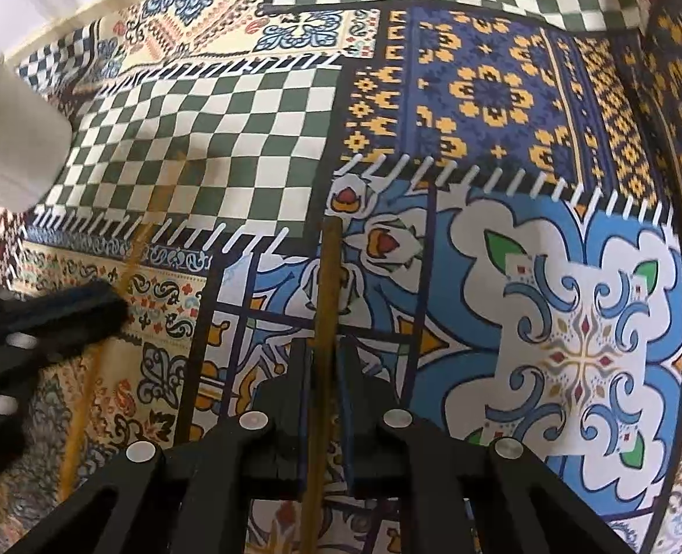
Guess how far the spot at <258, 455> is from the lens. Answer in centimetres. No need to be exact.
7 centimetres
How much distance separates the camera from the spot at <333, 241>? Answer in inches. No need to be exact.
5 inches
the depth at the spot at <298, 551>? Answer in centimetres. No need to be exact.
11 centimetres
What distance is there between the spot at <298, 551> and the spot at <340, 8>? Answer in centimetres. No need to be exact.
28 centimetres
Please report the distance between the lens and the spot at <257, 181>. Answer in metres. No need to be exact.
0.15 metres
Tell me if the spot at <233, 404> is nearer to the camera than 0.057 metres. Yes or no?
No
